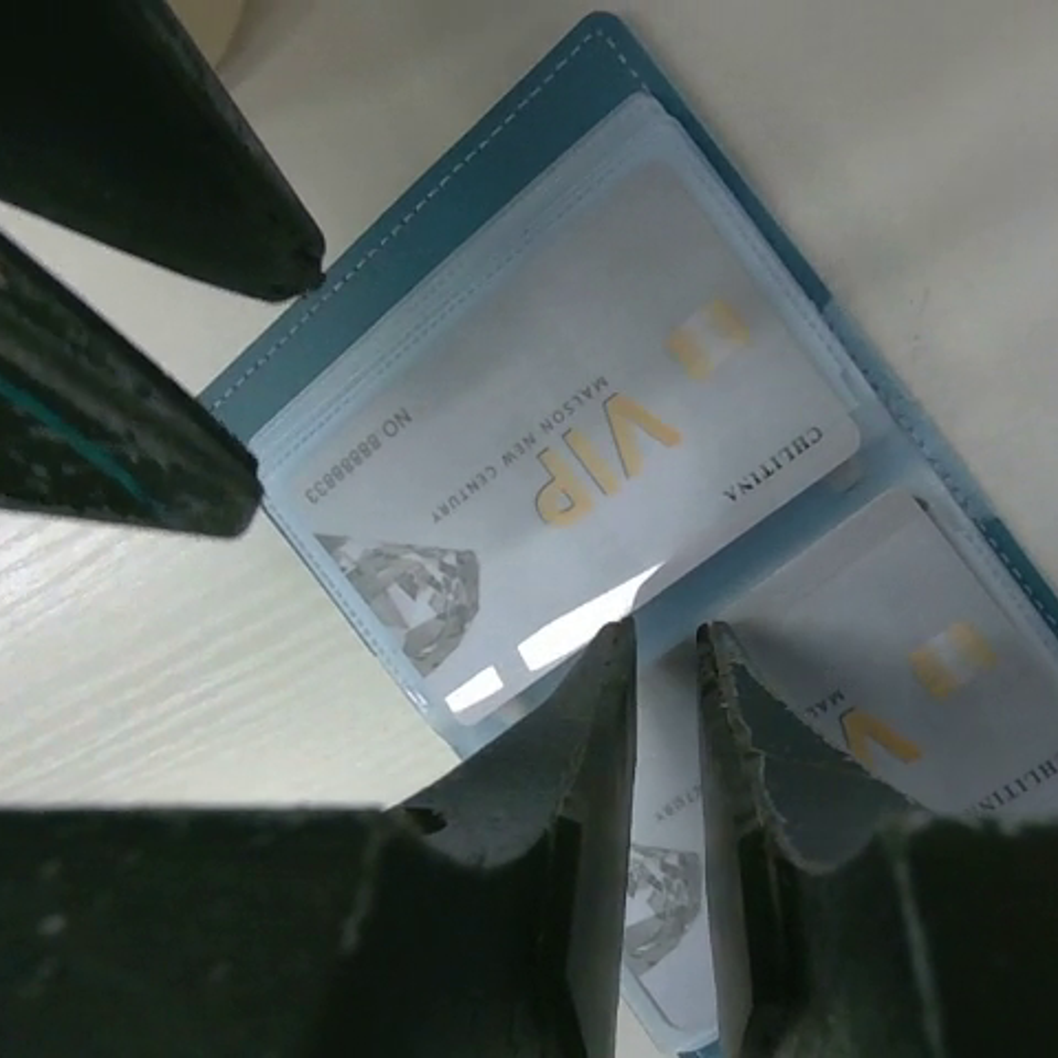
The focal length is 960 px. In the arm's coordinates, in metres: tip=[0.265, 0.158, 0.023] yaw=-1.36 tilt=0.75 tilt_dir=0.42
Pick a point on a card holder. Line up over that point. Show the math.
Card holder: at (578, 419)
Spot straight below the gripper: (670, 630)
Error right in the picture ≈ -0.015 m
Error up in the picture ≈ 0.034 m
Picture right, in the arm's axes = (cos(yaw), sin(yaw)) = (cos(-1.36), sin(-1.36)) = (0.209, -0.978)
Picture up, in the arm's axes = (-sin(yaw), cos(yaw)) = (0.978, 0.209)
Move = error right × picture right + error up × picture up = -0.015 × (0.209, -0.978) + 0.034 × (0.978, 0.209) = (0.030, 0.022) m
New position = tip + move = (0.265, 0.158) + (0.030, 0.022) = (0.295, 0.180) m
Distance to move = √(0.030² + 0.022²) = 0.037 m
Already lined up (within 0.02 m)? 0.037 ≥ 0.02, so no
